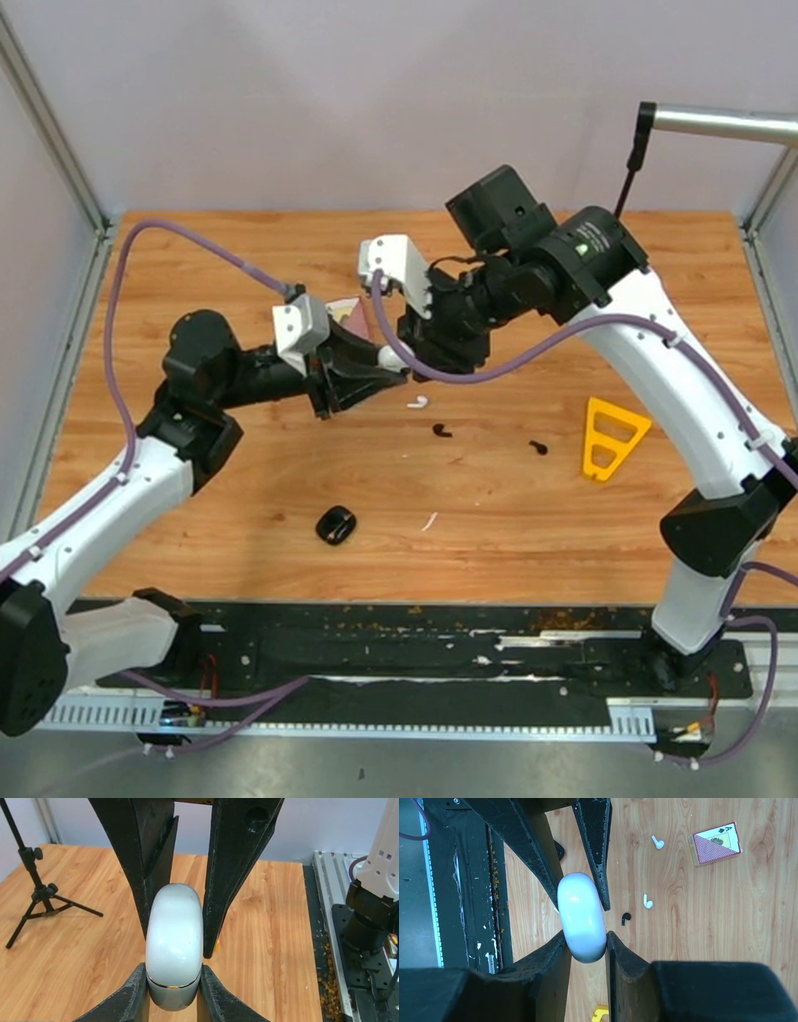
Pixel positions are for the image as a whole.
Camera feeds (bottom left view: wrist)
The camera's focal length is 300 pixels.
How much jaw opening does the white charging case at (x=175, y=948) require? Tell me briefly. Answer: Around 22 millimeters, I'd say.
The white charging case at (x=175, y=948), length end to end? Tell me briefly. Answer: Approximately 54 millimeters.
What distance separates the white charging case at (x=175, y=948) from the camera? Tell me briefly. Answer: Maybe 108 millimeters.
